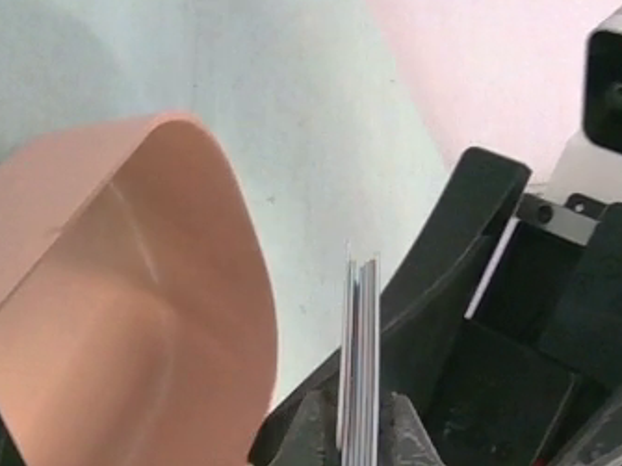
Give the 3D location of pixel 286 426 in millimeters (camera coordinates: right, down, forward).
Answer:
(-5, 45, 183)

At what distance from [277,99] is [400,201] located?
0.26 m

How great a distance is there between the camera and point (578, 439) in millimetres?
177

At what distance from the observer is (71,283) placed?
22.5 cm

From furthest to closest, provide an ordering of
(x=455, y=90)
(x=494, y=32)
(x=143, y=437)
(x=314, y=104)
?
(x=455, y=90), (x=494, y=32), (x=314, y=104), (x=143, y=437)

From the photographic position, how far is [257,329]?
0.26 metres

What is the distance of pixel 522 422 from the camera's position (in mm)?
223

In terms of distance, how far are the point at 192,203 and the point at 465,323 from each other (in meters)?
0.09

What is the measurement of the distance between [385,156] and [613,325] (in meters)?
0.40

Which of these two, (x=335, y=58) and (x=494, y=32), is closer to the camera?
(x=335, y=58)

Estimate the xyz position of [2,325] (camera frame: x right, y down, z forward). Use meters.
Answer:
(-0.074, 0.023, 0.197)

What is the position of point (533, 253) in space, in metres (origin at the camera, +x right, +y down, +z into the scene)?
(0.069, 0.006, 0.240)

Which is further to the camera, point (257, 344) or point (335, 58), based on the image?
point (335, 58)

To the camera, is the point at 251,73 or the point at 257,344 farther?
the point at 251,73

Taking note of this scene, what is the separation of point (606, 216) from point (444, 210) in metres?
0.05

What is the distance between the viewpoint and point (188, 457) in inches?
9.27

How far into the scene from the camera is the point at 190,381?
0.840 feet

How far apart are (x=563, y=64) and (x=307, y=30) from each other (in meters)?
0.31

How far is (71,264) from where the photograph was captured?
0.741ft

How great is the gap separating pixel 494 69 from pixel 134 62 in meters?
0.47

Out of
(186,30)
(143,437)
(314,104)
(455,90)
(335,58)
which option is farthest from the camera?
(455,90)

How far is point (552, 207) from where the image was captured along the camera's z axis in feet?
0.80

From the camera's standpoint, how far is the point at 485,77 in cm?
69.2
